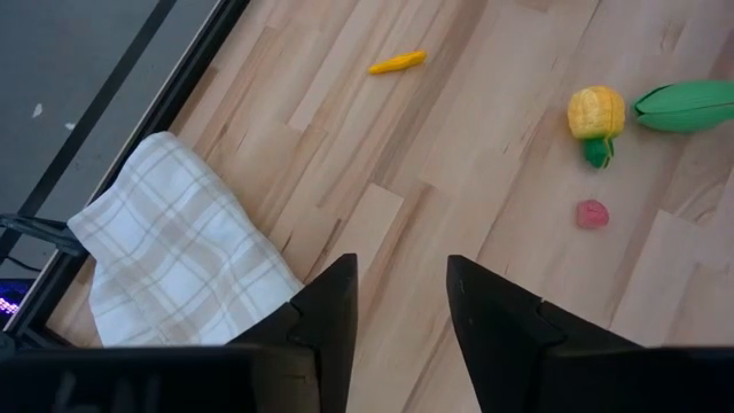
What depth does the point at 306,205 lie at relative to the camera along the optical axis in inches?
16.03

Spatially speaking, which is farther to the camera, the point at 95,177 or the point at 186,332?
the point at 95,177

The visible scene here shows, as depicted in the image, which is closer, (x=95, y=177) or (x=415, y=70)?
(x=415, y=70)

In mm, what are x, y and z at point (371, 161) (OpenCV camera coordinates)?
(1, -54, 410)

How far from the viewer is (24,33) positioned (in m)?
1.570

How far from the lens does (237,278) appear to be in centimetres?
35.9

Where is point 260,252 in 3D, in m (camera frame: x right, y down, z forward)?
(-0.106, 0.042, 0.362)

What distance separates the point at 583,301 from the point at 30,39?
7.199 ft

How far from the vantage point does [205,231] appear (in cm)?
36.5

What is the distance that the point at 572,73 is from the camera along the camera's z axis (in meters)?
0.406

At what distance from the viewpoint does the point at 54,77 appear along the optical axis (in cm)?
151.3

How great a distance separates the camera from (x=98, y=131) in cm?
144.3

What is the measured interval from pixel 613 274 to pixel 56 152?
1.851 metres

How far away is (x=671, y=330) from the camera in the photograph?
34.6 cm

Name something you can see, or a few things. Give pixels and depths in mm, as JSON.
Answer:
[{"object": "cloth", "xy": [172, 252], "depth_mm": 368}]

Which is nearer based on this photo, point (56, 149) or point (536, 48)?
point (536, 48)

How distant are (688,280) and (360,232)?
32.2 centimetres

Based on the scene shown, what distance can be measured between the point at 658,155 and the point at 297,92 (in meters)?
0.396
